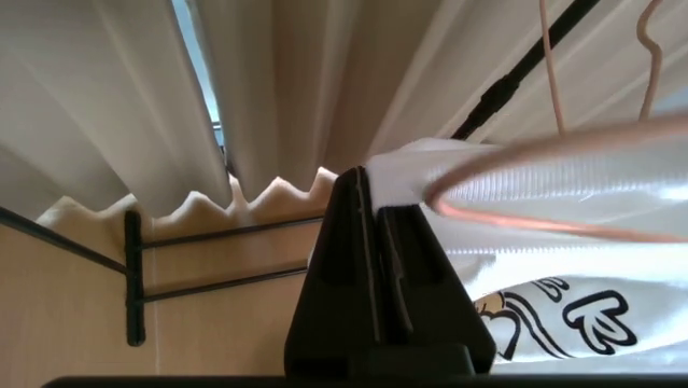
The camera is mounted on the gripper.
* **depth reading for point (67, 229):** 105.9cm
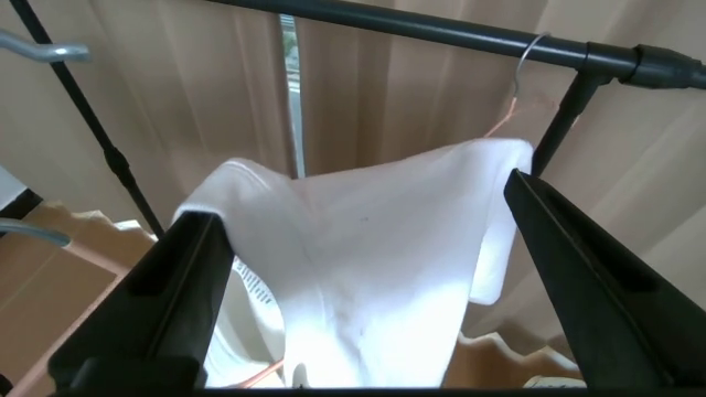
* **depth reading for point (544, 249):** 12.2cm
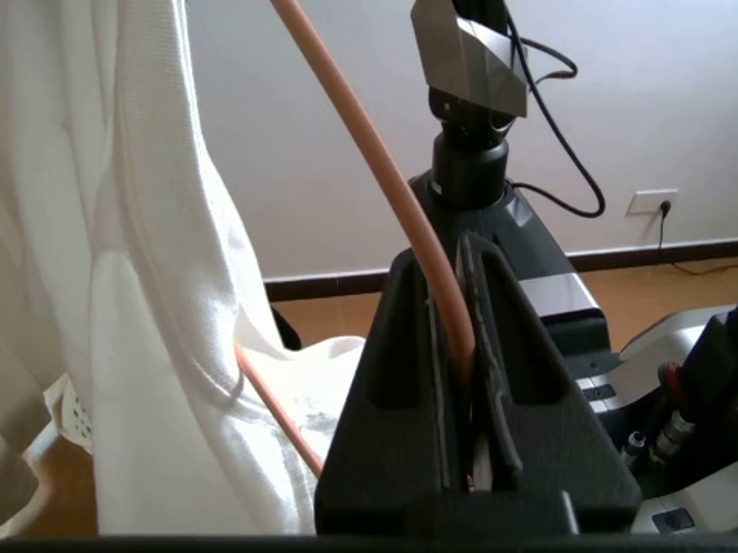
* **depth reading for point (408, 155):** 149.4cm
